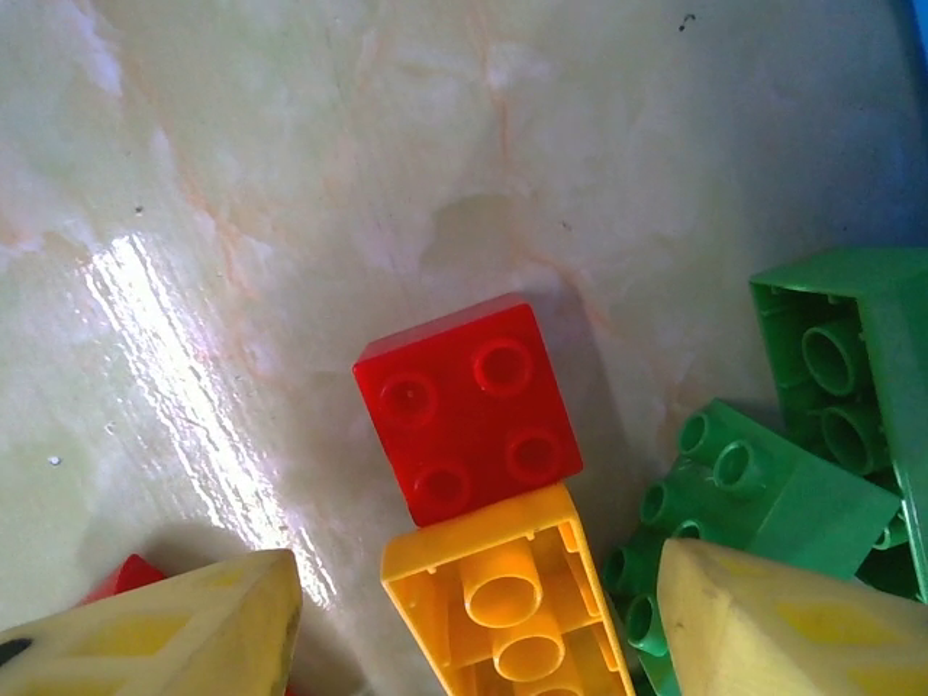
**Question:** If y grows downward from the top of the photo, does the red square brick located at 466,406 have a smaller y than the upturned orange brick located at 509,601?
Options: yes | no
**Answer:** yes

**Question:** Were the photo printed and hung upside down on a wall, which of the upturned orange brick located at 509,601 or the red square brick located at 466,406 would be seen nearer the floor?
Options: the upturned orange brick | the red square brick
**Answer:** the red square brick

